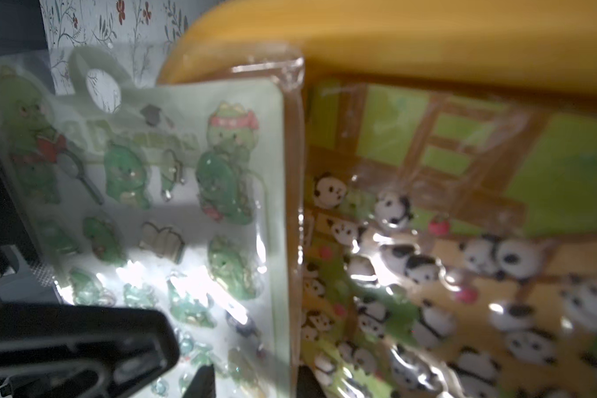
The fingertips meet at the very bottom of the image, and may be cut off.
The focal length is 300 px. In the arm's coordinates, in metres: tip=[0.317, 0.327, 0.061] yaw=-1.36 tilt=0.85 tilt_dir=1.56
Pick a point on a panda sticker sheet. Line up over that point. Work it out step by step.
Panda sticker sheet: pixel (496, 304)
Spot straight below the gripper: (267, 376)
Offset right in the image ≈ 0.049 m
Offset up in the image ≈ 0.041 m
Image right, in the arm's axes = (cos(yaw), sin(yaw)) = (cos(-1.36), sin(-1.36)) = (0.209, -0.978)
Image up, in the arm's axes = (-sin(yaw), cos(yaw)) = (0.978, 0.209)
Move = offset right × image right + offset up × image up = 0.049 × (0.209, -0.978) + 0.041 × (0.978, 0.209) = (0.050, -0.039) m
New position = tip + move = (0.317, 0.327) + (0.050, -0.039) = (0.367, 0.288) m
Distance to move = √(0.050² + (-0.039)²) = 0.063 m
Lined up before moving (within 0.02 m)? 0.063 ≥ 0.02, so no
